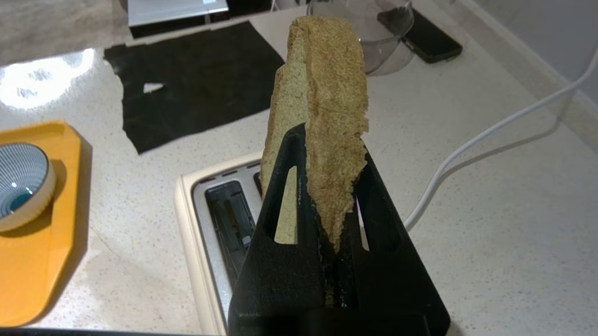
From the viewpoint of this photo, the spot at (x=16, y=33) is 2080 millimetres away.
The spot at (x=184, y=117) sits 558 millimetres from the camera.
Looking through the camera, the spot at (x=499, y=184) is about 489 millimetres away.
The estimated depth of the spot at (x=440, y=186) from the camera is 488 millimetres.
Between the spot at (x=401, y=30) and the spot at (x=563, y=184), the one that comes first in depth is the spot at (x=563, y=184).
